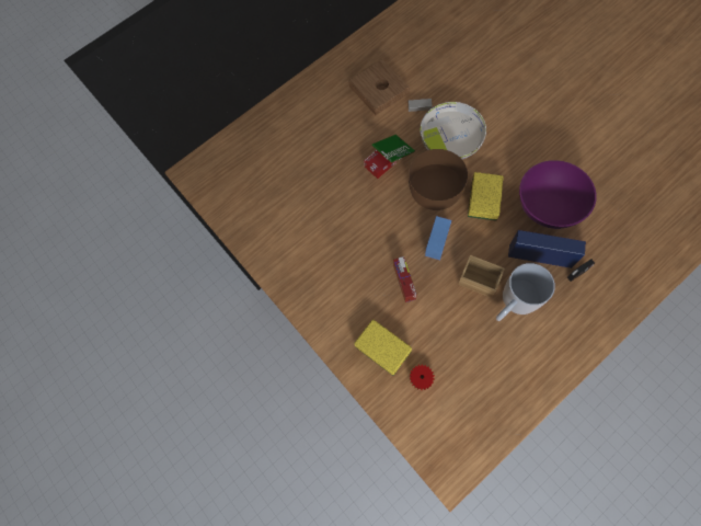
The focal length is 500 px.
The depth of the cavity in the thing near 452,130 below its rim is 22 mm.
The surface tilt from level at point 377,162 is 1°.
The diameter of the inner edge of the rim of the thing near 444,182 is 118 mm.
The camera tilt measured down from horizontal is 69°.
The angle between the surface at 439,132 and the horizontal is 0°.
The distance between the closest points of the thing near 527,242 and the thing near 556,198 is 28 mm.
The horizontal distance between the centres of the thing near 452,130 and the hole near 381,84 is 199 mm.
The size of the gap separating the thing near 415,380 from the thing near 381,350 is 21 mm.
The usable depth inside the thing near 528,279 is 77 mm.
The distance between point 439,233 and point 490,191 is 146 mm.
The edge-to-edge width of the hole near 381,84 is 31 mm.
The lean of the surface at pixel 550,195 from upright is 87°.
